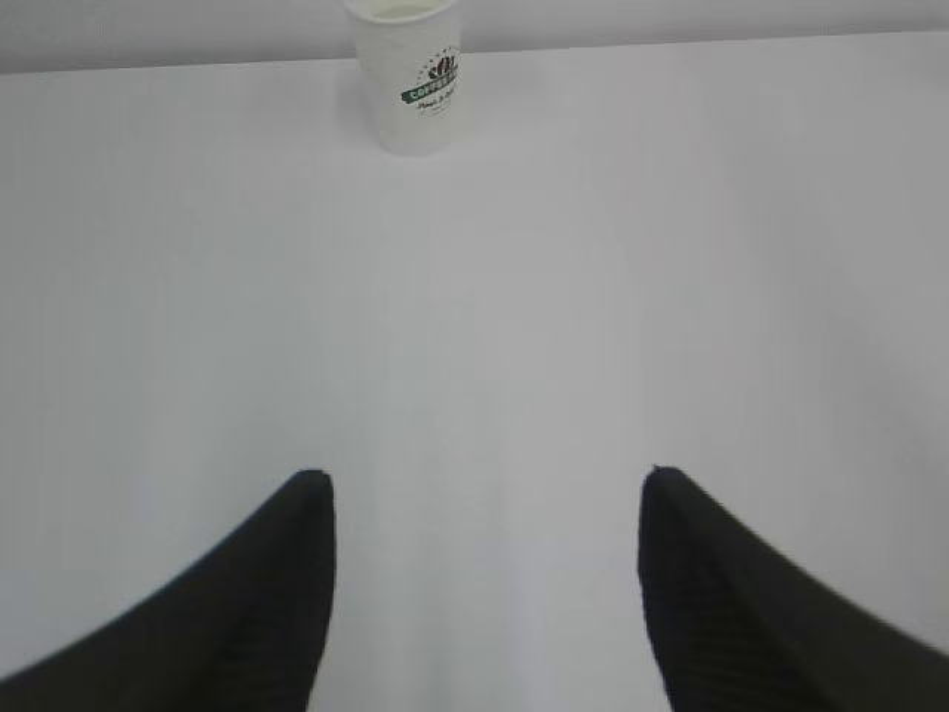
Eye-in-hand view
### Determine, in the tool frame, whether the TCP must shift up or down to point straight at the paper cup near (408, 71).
up

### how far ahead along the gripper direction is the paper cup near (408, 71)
roughly 410 mm

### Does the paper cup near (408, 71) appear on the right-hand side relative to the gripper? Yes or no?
no

